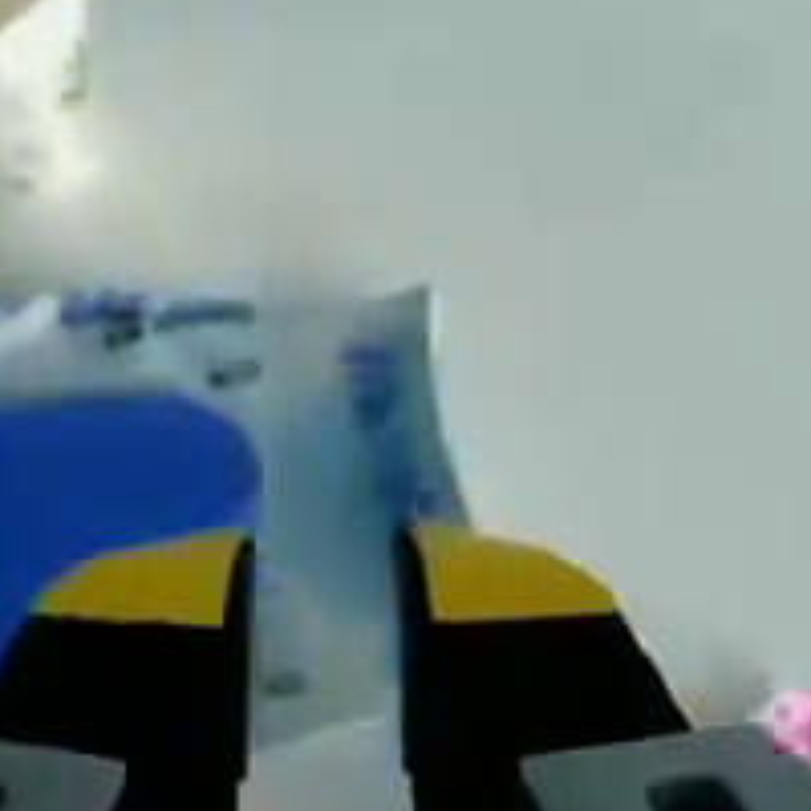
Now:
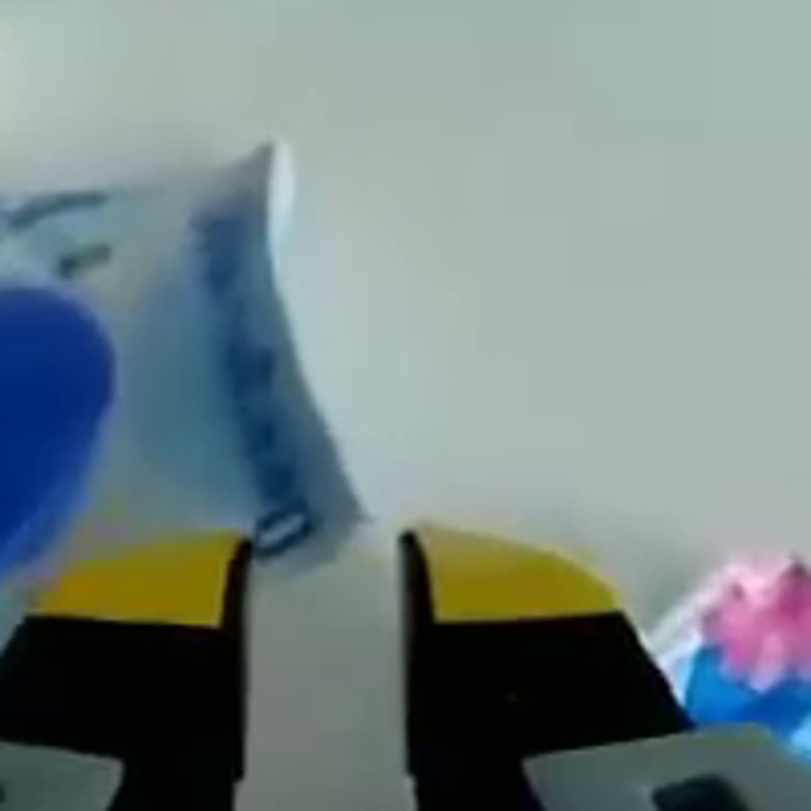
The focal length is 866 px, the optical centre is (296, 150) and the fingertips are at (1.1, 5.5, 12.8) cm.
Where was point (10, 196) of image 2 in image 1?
[154, 296]
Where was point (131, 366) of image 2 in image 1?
[278, 486]
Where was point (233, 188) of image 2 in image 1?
[389, 324]
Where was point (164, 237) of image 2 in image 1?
[315, 361]
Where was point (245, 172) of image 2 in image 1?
[400, 309]
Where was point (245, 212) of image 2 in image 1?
[402, 351]
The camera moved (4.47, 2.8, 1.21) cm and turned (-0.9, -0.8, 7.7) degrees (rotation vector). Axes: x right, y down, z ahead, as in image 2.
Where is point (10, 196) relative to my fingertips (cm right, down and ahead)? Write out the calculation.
Match in image 1: (154, 296)
Lens distortion: small
Without the rotation = (154, 296) rotated by (0.9, 0.8, -7.7) degrees = (187, 299)
Disparity in x = 187 - 10 = 177 px
Pixels from centre = 187 - 296 = -109 px
Depth = (focal length * move right - pixels from centre * move ahead) / disparity = (866 * 4.47 - (-109) * 1.21) / 177 = (3871.02 - (-131.89)) / 177 = 4002.91 / 177 = 22.6 cm
Right of the camera ≈ -7.8 cm
Down from the camera ≈ 1.3 cm
Offset = (right, down, depth) - fingertips = (-7.8, 1.3, 22.6) - (1.1, 5.5, 12.8) = (-8.9, -4.2, 9.8) cm
Would the fingertips close on that exact spot? no
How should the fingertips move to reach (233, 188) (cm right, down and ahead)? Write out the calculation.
Match in image 1: (389, 324)
Lens distortion: small
Without the rotation = (389, 324) rotated by (0.9, 0.8, -7.7) degrees = (422, 295)
Disparity in x = 422 - 233 = 189 px
Pixels from centre = 422 - 296 = 126 px
Depth = (focal length * move right - pixels from centre * move ahead) / disparity = (866 * 4.47 - 126 * 1.21) / 189 = (3871.02 - 152.46) / 189 = 3718.56 / 189 = 19.7 cm
Right of the camera = (x - centre x) * depth / focal length = (233 - 296) * 19.7 / 866 = -1.4 cm
Down from the camera = (y - centre y) * depth / focal length = (188 - 150) * 19.7 / 866 = 0.9 cm
Offset = (right, down, depth) - fingertips = (-1.4, 0.9, 19.7) - (1.1, 5.5, 12.8) = (-2.5, -4.6, 6.9) cm
Would the fingertips close on that exact spot? no
